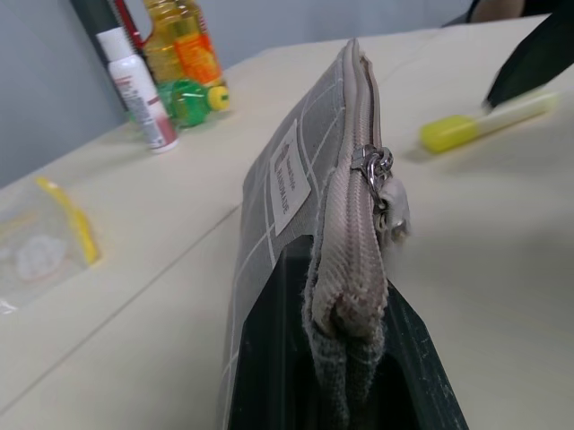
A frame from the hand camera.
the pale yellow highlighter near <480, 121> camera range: 27.6 centimetres
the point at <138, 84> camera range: 39.3 centimetres
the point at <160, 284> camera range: 23.5 centimetres
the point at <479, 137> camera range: 27.9 centimetres
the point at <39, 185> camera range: 42.7 centimetres
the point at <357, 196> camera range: 7.8 centimetres
